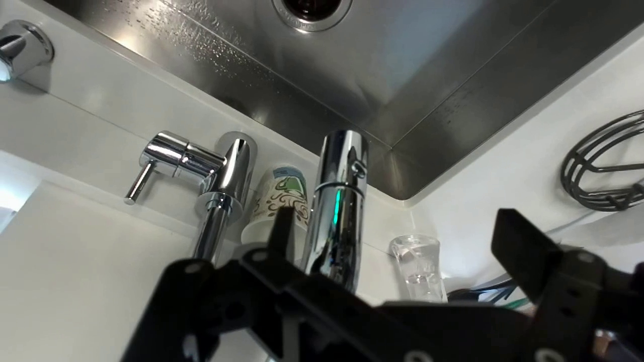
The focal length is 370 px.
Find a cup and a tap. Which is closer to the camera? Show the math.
Cup: at (283, 184), depth ≈ 48.5 cm
Tap: at (334, 233), depth ≈ 17.9 cm
Compare the depths: 17.9 < 48.5
Answer: tap
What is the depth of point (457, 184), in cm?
57.9
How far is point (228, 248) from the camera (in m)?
0.477
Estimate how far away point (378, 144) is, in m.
0.727
